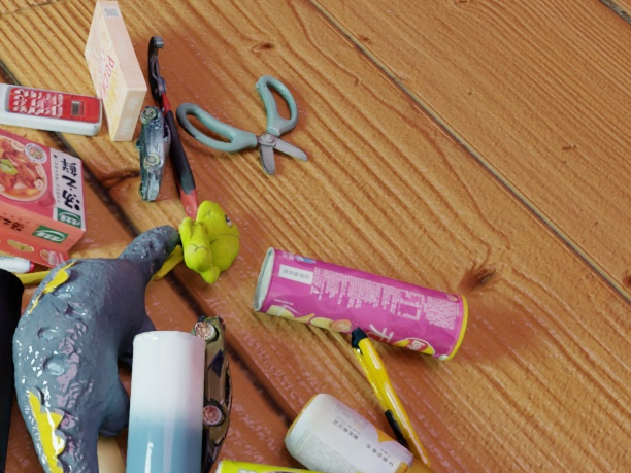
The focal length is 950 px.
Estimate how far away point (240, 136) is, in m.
1.147
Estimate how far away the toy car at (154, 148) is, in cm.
106.4
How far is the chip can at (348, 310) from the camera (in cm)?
98.4
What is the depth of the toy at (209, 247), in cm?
99.8
